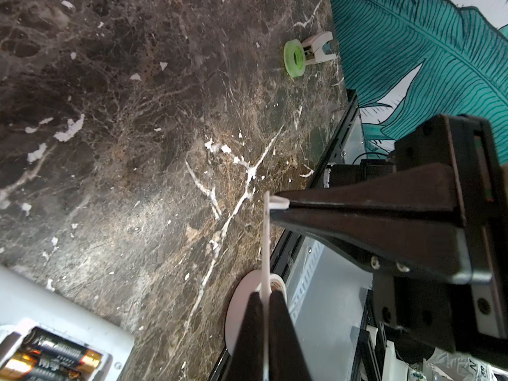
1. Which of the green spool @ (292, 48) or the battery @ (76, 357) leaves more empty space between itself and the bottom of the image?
the green spool
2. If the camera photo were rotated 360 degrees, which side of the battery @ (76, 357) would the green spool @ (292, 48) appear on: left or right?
right
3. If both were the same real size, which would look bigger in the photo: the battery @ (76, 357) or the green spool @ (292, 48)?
the battery
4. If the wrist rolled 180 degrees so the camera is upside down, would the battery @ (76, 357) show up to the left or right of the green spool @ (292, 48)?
right
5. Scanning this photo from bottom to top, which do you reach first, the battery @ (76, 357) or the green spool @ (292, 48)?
the battery
